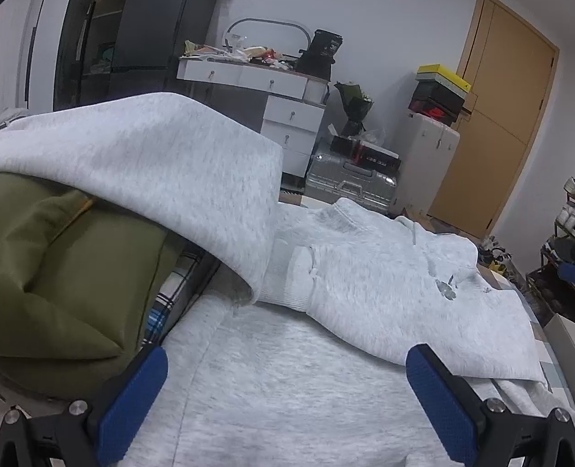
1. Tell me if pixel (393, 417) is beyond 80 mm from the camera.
Yes
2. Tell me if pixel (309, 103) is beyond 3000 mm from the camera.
No
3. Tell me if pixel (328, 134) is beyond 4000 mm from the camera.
No
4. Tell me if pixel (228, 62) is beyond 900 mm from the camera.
Yes
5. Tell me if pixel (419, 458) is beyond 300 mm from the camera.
No
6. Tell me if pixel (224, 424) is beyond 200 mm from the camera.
No
